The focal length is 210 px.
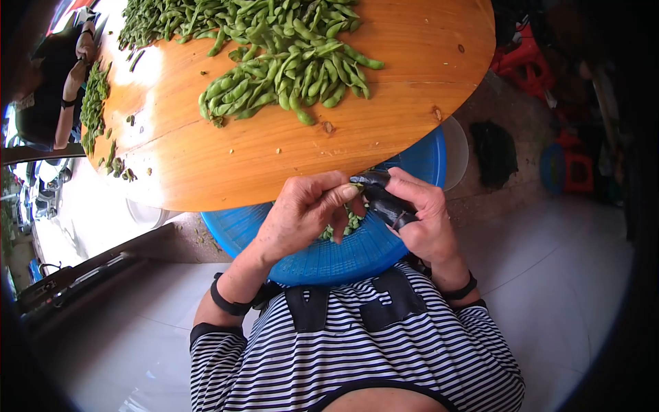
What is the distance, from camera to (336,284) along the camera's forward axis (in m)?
0.297

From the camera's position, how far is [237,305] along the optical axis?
0.252 metres

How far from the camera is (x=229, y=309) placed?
0.251 m

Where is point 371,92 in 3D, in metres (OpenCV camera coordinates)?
(0.069, -0.134, 0.248)

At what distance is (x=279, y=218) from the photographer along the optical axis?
20.6 cm

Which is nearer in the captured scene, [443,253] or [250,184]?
[443,253]

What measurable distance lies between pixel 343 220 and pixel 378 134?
119mm

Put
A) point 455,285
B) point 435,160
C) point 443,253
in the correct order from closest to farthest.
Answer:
point 443,253 < point 455,285 < point 435,160

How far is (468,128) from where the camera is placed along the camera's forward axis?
0.977 meters

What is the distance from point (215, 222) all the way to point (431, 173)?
363mm

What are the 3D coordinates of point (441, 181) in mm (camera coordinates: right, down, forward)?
(188, -19, 281)

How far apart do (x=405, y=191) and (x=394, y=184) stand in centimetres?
1.3

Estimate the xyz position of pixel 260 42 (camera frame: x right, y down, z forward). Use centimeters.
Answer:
(-7.8, -20.7, 22.3)

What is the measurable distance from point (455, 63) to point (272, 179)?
33.8 cm

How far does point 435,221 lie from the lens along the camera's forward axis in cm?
18.7

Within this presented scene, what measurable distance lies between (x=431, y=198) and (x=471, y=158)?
1176 millimetres

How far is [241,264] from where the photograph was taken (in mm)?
221

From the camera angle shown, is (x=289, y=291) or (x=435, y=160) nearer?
(x=289, y=291)

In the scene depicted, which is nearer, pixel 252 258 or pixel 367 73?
pixel 252 258

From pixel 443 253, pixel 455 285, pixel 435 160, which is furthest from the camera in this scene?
pixel 435 160

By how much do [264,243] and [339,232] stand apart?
9.0 centimetres

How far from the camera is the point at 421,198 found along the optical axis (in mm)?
194

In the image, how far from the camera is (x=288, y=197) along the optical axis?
20.8cm
